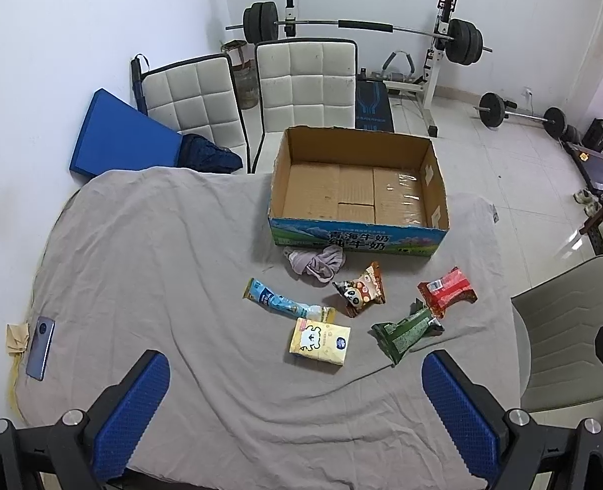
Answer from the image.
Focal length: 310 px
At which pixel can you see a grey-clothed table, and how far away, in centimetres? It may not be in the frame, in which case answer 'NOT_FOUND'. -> (144, 272), 57 cm
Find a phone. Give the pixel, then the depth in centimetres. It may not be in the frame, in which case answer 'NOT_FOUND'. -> (40, 347), 47 cm
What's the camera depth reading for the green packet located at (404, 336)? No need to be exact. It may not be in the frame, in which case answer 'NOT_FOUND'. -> About 49 cm
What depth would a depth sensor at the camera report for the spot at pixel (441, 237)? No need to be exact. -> About 51 cm
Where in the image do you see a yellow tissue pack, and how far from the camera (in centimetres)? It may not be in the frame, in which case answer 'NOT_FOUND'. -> (319, 341), 48 cm
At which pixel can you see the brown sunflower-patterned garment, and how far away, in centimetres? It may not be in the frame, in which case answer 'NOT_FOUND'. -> NOT_FOUND
